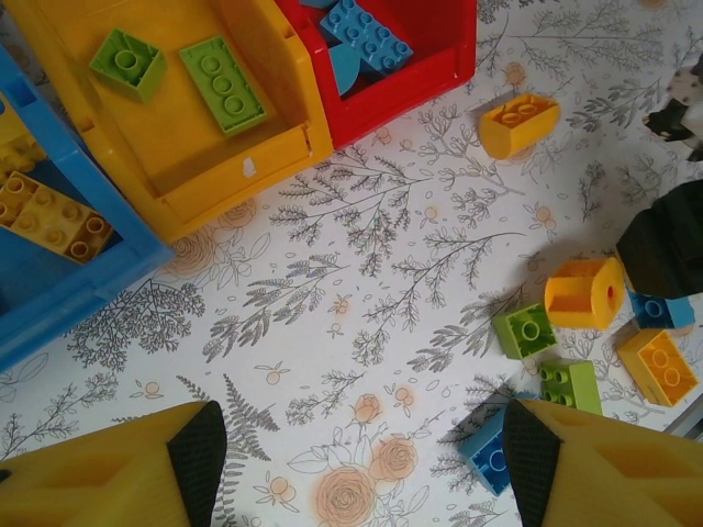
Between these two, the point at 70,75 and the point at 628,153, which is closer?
the point at 70,75

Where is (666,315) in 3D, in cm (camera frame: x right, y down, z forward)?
(23.0, 3.8, 31.4)

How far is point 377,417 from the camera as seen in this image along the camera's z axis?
28.6 cm

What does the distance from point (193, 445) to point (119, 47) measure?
281 millimetres

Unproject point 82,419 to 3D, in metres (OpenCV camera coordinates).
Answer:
(-0.162, 0.093, 0.252)

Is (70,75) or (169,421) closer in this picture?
(169,421)

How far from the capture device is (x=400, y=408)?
0.290m

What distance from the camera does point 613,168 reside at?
0.355 m

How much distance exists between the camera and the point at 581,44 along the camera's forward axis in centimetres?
36.7

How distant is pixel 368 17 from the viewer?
0.302 m

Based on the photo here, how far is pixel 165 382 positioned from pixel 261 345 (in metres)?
0.062

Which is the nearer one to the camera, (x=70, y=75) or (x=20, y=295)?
(x=70, y=75)

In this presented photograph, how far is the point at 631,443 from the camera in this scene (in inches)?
2.73

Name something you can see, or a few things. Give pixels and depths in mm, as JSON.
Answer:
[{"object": "orange wedge", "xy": [519, 122], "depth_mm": 308}, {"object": "red bin", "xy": [439, 77], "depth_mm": 293}, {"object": "blue bin", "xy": [66, 286], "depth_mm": 210}, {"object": "orange-yellow bin", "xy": [221, 165], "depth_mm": 246}]

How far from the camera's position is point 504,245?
12.75 inches

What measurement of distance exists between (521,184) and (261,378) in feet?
0.791

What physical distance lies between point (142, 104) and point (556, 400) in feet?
1.143

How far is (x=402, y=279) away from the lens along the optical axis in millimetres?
304
